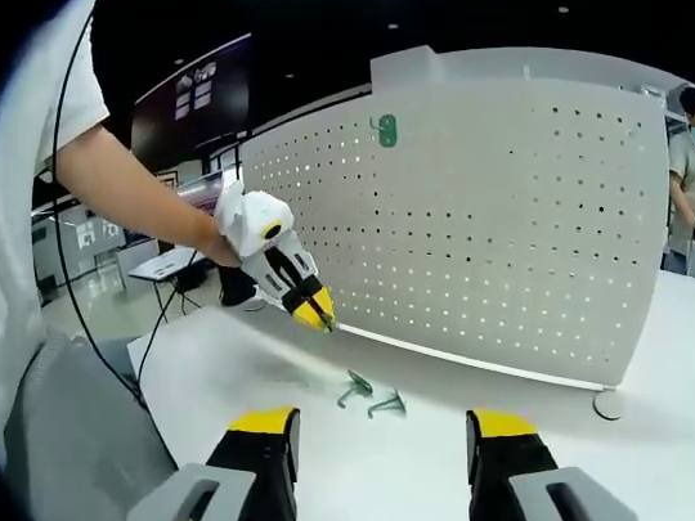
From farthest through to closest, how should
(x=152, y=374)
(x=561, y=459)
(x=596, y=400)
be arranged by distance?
1. (x=152, y=374)
2. (x=596, y=400)
3. (x=561, y=459)

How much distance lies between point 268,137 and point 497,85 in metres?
0.404

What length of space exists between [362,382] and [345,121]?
1.173 ft

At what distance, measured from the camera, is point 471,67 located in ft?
6.843

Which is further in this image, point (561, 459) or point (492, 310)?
point (492, 310)

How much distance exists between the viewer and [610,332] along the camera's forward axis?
0.197 m

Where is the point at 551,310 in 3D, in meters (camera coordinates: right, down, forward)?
(0.234, 0.054, 0.247)

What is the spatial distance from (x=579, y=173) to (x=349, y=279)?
1.174 ft

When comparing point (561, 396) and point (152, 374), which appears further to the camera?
point (152, 374)

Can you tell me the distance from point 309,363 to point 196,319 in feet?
1.191

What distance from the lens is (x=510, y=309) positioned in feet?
0.923

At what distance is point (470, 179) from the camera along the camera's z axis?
0.277 m

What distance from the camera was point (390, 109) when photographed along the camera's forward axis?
0.312m

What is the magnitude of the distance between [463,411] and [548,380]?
13.3 cm

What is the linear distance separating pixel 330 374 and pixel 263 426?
0.290m

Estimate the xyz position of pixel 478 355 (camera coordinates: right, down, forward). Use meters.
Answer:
(0.176, 0.129, 0.324)

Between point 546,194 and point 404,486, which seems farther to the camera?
point 546,194

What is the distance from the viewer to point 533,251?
24.9 centimetres

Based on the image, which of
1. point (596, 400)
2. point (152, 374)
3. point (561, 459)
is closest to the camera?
point (561, 459)

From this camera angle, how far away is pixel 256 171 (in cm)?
52.2

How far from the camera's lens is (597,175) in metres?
0.180

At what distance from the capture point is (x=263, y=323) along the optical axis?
52.7cm

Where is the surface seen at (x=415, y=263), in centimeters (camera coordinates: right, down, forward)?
(8.9, 0.3, 35.2)
